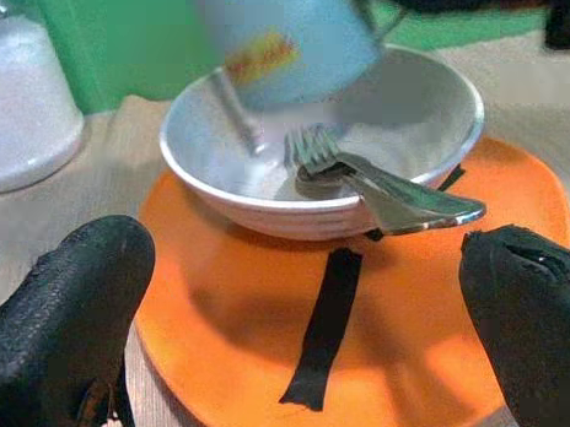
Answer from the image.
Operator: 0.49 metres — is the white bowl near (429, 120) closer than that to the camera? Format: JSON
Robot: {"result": true}
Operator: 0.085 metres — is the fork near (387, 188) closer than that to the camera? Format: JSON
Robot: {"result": false}
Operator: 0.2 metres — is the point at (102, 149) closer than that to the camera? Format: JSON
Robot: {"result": false}
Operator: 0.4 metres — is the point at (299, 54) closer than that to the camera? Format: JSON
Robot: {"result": true}
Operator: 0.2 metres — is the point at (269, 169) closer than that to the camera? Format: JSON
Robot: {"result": false}
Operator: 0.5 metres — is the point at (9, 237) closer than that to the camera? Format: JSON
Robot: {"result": true}
